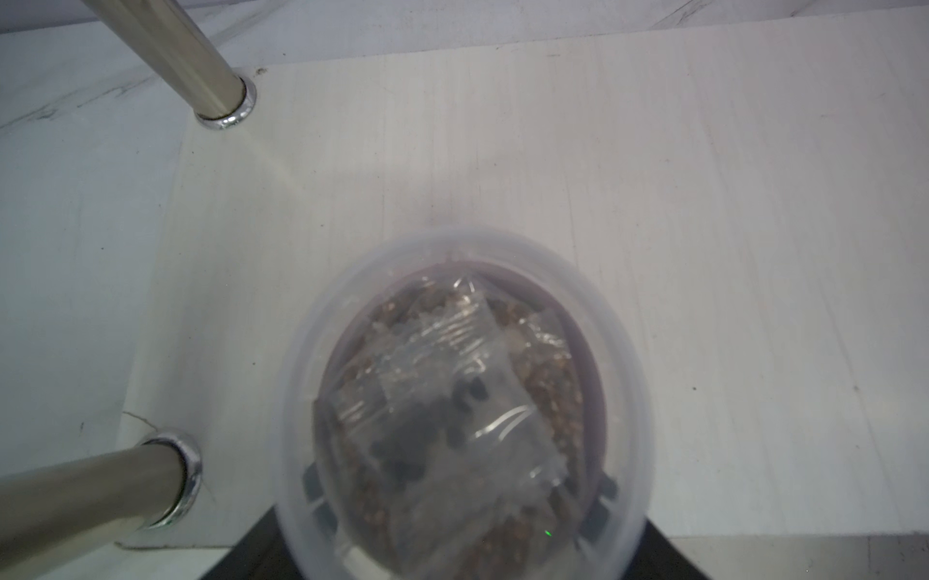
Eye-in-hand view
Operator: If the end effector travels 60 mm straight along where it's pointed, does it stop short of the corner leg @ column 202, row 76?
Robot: yes
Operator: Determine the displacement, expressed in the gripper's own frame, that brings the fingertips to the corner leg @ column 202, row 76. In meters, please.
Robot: 0.110 m to the left, 0.100 m up and 0.101 m forward
